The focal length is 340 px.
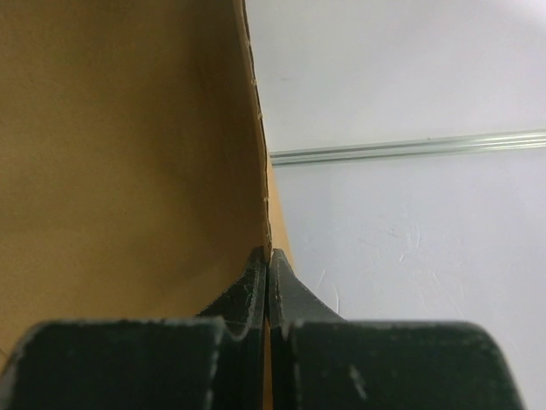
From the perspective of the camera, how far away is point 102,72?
0.484ft

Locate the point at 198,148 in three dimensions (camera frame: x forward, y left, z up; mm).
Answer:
(163, 36, 27)

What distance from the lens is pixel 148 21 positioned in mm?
142

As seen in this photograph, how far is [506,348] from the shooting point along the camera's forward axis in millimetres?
516

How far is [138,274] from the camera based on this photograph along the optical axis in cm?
18.0

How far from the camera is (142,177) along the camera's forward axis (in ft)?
0.54

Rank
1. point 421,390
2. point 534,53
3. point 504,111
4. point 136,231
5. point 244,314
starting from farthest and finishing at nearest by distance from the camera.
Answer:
point 504,111, point 534,53, point 136,231, point 244,314, point 421,390

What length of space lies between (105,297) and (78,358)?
171 mm

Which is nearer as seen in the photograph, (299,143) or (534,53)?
(534,53)

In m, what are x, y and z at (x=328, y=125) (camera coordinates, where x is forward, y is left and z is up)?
(0.757, -0.123, 0.177)

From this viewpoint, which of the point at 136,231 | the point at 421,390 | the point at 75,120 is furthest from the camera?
the point at 136,231

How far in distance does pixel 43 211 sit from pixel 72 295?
4.9cm

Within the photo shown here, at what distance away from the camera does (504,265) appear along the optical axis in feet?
1.92

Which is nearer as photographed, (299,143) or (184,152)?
(184,152)

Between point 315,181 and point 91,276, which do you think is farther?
point 315,181

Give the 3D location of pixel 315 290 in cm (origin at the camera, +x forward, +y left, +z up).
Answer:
(63.6, -7.9, -15.9)

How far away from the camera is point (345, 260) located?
0.66 meters

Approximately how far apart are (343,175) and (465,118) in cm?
27.5

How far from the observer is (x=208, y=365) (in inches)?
1.28

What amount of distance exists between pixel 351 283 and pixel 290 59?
429 mm

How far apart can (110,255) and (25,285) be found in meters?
0.05

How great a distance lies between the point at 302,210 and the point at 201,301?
57.8 centimetres

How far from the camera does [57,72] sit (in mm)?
143
